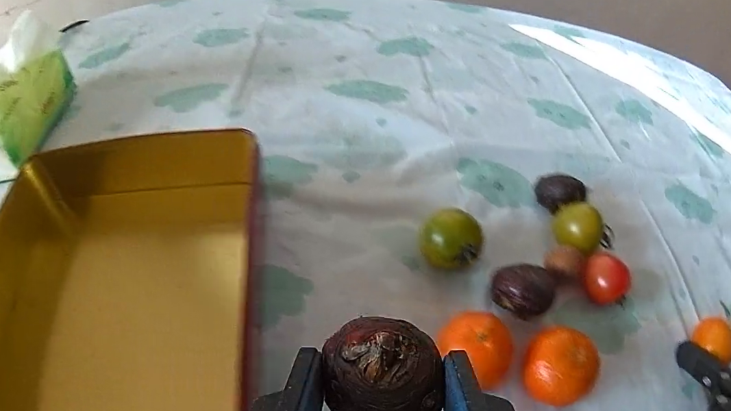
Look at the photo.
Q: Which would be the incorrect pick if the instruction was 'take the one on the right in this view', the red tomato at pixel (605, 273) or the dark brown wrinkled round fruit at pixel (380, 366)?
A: The dark brown wrinkled round fruit.
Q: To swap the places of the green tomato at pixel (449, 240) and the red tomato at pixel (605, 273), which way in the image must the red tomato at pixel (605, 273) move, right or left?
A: Left.
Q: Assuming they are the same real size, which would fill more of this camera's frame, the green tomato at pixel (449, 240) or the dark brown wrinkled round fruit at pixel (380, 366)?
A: The dark brown wrinkled round fruit.
